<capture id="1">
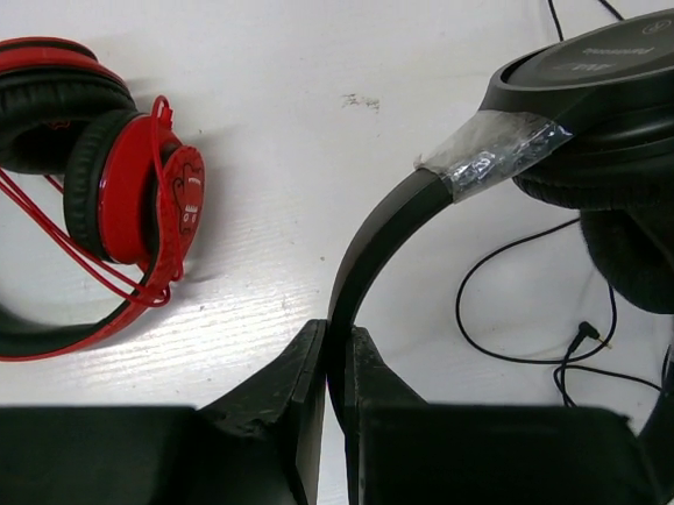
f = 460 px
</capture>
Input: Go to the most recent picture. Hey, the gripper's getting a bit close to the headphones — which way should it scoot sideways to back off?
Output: right
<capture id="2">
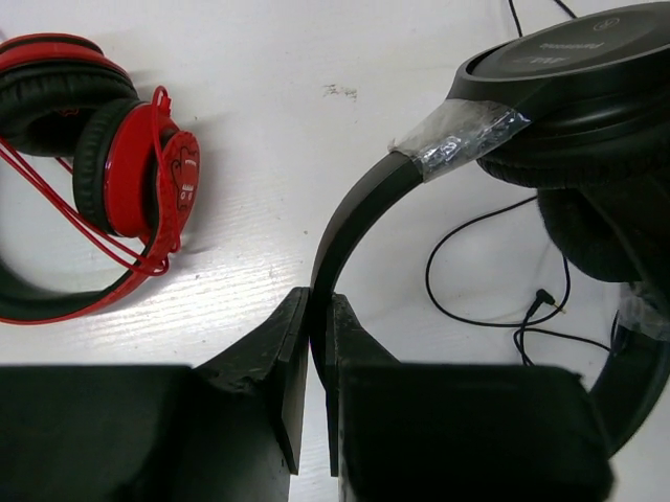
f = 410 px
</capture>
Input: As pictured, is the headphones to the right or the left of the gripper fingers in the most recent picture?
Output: left
